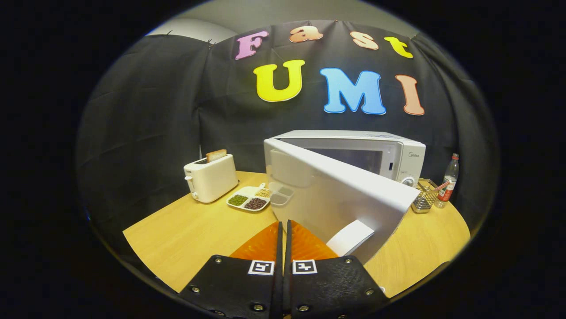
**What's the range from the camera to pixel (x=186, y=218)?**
36.5 centimeters

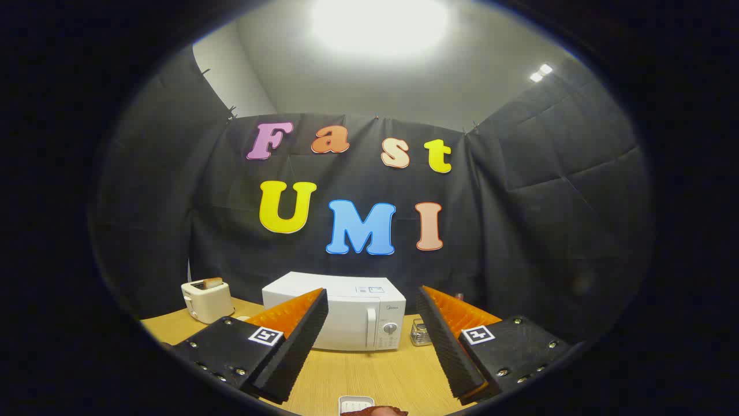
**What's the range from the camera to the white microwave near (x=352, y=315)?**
41.7 centimeters

